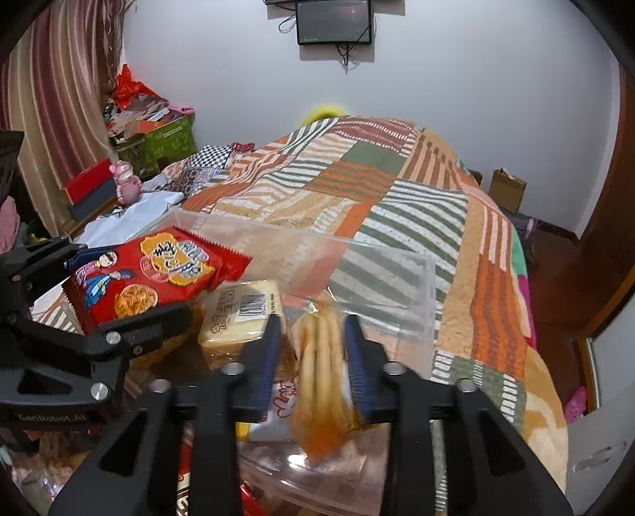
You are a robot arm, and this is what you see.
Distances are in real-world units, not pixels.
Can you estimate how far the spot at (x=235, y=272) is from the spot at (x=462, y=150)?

roughly 152 cm

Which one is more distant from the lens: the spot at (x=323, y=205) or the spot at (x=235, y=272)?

That's the spot at (x=323, y=205).

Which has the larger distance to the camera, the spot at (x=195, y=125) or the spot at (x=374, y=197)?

The spot at (x=195, y=125) is further.

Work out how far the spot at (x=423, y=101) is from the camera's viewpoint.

About 102 cm from the camera.

